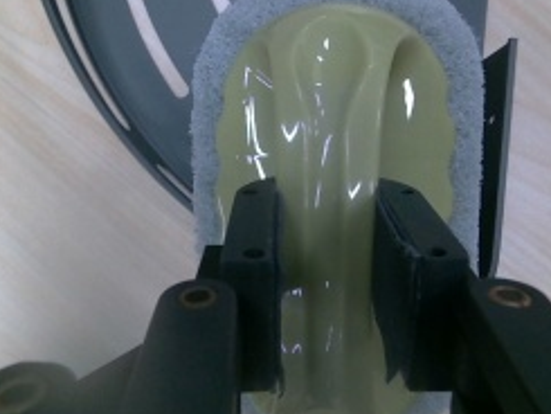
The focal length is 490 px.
[request] Less than 48 mm between the lens and the surface at (378, 298)? Answer yes or no.
[reply] no
[request] From this vantage point, how far off is the surface at (403, 43)? Measure in mm. Roughly is fine. Leave out the unit.
[reply] 108
[request] Camera-to-surface at (109, 214) range? Measure in mm. Roughly is fine. Leave out the unit.
[reply] 252
[request] Less than 360 mm from the camera: is that where the surface at (549, 255) is? Answer yes or no.
[reply] yes
[request] I'd like the distance from the camera to the surface at (358, 172). Measure in mm. Roughly is fine. Leave out the unit.
[reply] 96
